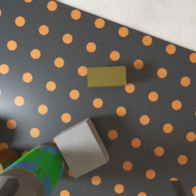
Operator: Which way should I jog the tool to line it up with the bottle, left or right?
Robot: left
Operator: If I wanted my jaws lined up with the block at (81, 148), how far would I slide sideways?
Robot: 2.7 centimeters to the left
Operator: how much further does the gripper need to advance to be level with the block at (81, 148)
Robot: 9.2 centimeters
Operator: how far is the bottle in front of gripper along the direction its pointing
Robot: 4.5 centimeters
